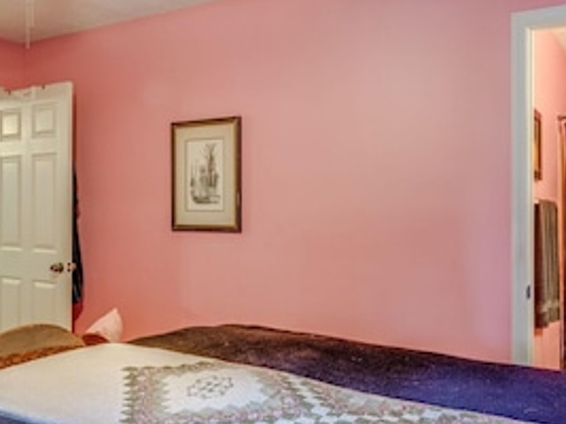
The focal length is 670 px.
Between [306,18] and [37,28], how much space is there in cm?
181

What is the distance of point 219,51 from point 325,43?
64 centimetres

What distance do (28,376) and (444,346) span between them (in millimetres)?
1876

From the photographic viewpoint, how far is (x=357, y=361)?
2043 millimetres

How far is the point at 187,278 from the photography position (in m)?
3.75

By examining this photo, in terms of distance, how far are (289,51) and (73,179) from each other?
153cm

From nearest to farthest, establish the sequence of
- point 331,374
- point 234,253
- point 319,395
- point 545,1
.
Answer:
1. point 319,395
2. point 331,374
3. point 545,1
4. point 234,253

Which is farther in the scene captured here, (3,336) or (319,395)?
(3,336)

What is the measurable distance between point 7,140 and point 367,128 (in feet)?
7.86

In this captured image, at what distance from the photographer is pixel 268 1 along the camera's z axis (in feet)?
11.2

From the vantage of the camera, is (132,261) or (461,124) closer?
(461,124)

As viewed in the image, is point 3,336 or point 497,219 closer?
point 3,336

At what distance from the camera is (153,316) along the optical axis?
387 centimetres

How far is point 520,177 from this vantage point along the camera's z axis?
110 inches

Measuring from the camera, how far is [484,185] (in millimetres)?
2880

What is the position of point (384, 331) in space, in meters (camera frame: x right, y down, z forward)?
(0.46, 0.55, 3.13)

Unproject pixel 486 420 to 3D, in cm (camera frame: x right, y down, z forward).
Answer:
(43, 44, 145)

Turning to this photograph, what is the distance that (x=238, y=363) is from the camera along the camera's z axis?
2.00 m

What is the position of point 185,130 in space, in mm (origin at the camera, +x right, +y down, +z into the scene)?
(-551, -457, 3723)

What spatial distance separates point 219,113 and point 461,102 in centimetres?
130

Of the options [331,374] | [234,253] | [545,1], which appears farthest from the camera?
[234,253]

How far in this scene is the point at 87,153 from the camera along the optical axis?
416cm

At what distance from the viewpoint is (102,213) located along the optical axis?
4.09m
